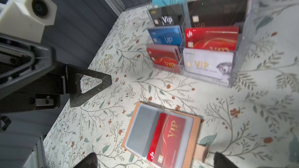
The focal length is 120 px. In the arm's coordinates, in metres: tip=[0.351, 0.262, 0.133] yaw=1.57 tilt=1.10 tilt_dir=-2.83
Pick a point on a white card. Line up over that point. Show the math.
White card: pixel (207, 66)
Spot straight below the gripper: (196, 163)
Offset right in the picture ~ 0.055 m
Offset up in the picture ~ 0.137 m
Picture right, in the arm's axes = (cos(yaw), sin(yaw)) = (cos(1.57), sin(1.57)) = (0.001, 1.000)
Picture up, in the arm's axes = (-sin(yaw), cos(yaw)) = (-1.000, 0.001)
Move = offset right * picture right + offset up * picture up = 0.055 * (0.001, 1.000) + 0.137 * (-1.000, 0.001) = (-0.137, 0.055) m
Target = tip + move = (0.351, 0.262) + (-0.137, 0.055) = (0.214, 0.317) m
Distance to move = sqrt((-0.137)**2 + 0.055**2) = 0.148 m
Lined up before the move (within 0.02 m)? 0.148 >= 0.02, so no
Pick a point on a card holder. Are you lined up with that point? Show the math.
Card holder: pixel (194, 140)
Spot straight below the gripper: (196, 163)
Offset right in the picture ~ 0.005 m
Offset up in the picture ~ 0.030 m
Picture right, in the arm's axes = (cos(yaw), sin(yaw)) = (cos(1.57), sin(1.57)) = (0.001, 1.000)
Picture up, in the arm's axes = (-sin(yaw), cos(yaw)) = (-1.000, 0.001)
Move = offset right * picture right + offset up * picture up = 0.005 * (0.001, 1.000) + 0.030 * (-1.000, 0.001) = (-0.030, 0.005) m
Target = tip + move = (0.351, 0.262) + (-0.030, 0.005) = (0.321, 0.267) m
Distance to move = sqrt((-0.030)**2 + 0.005**2) = 0.030 m
Lined up (within 0.02 m)? 0.030 >= 0.02, so no
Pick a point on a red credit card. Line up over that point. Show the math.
Red credit card: pixel (169, 140)
Spot straight below the gripper: (196, 163)
Offset right in the picture ~ -0.039 m
Offset up in the picture ~ 0.034 m
Picture right, in the arm's axes = (cos(yaw), sin(yaw)) = (cos(1.57), sin(1.57)) = (0.001, 1.000)
Picture up, in the arm's axes = (-sin(yaw), cos(yaw)) = (-1.000, 0.001)
Move = offset right * picture right + offset up * picture up = -0.039 * (0.001, 1.000) + 0.034 * (-1.000, 0.001) = (-0.034, -0.039) m
Target = tip + move = (0.351, 0.262) + (-0.034, -0.039) = (0.317, 0.223) m
Distance to move = sqrt((-0.034)**2 + (-0.039)**2) = 0.052 m
Lined up before the move (within 0.02 m)? 0.052 >= 0.02, so no
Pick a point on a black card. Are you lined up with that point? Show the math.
Black card: pixel (165, 17)
Spot straight below the gripper: (196, 163)
Offset right in the picture ~ 0.008 m (as if seen from straight overhead; perspective puts the point's pixel left of the landing spot)
Offset up in the picture ~ 0.246 m
Picture right, in the arm's axes = (cos(yaw), sin(yaw)) = (cos(1.57), sin(1.57)) = (0.001, 1.000)
Picture up, in the arm's axes = (-sin(yaw), cos(yaw)) = (-1.000, 0.001)
Move = offset right * picture right + offset up * picture up = 0.008 * (0.001, 1.000) + 0.246 * (-1.000, 0.001) = (-0.246, 0.008) m
Target = tip + move = (0.351, 0.262) + (-0.246, 0.008) = (0.105, 0.270) m
Distance to move = sqrt((-0.246)**2 + 0.008**2) = 0.246 m
Lined up (within 0.02 m)? 0.246 >= 0.02, so no
